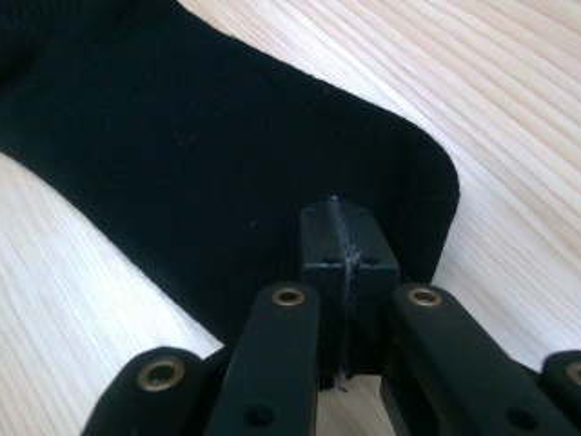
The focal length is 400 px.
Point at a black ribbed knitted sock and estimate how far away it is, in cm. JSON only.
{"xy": [191, 140], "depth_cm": 11.3}
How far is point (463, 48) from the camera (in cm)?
13.7
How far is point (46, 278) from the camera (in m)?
0.12
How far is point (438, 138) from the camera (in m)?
0.12
